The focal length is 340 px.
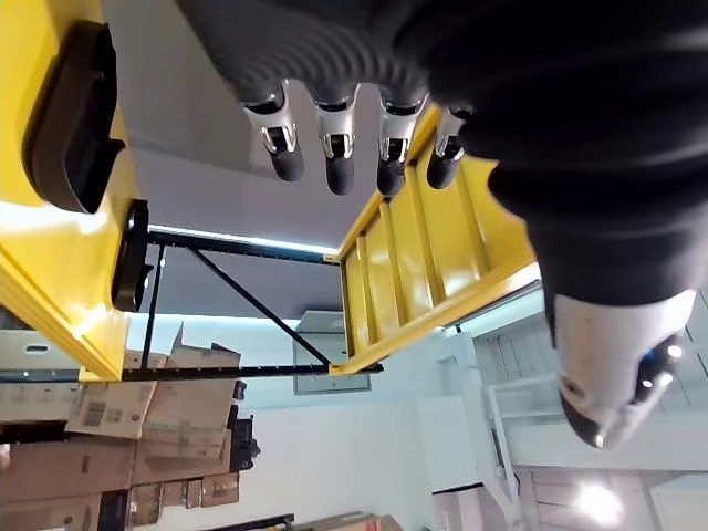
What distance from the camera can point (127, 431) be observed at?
1136mm

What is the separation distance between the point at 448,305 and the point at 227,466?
135.4cm

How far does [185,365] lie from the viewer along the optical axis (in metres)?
1.285

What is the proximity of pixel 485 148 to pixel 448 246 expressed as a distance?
0.570 m

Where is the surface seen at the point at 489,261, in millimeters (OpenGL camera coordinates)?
(190, 35, -516)

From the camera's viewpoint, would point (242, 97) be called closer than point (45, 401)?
Yes

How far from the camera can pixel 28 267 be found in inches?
14.58

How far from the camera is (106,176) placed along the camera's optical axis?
0.461 m

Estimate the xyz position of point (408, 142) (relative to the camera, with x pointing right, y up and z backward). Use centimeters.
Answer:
(2.0, 6.3, -15.2)

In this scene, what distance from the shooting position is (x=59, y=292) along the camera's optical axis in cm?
44.7

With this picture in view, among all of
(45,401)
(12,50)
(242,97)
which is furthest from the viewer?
(45,401)

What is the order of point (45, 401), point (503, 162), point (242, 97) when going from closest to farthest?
point (503, 162) < point (242, 97) < point (45, 401)

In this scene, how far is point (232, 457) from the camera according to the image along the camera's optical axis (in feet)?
4.855

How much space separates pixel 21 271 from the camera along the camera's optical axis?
355 mm

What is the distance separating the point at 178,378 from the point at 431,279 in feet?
2.098

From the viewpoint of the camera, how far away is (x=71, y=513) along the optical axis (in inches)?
50.72

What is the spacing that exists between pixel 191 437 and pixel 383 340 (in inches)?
35.74

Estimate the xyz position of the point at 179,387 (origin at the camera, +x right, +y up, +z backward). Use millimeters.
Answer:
(-665, -375, -1260)

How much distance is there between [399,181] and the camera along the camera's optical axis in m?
0.179

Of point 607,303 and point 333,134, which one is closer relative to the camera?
point 607,303

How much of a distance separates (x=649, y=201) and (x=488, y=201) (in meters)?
0.518

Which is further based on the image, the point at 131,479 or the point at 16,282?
the point at 131,479

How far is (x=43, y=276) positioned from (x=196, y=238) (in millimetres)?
543
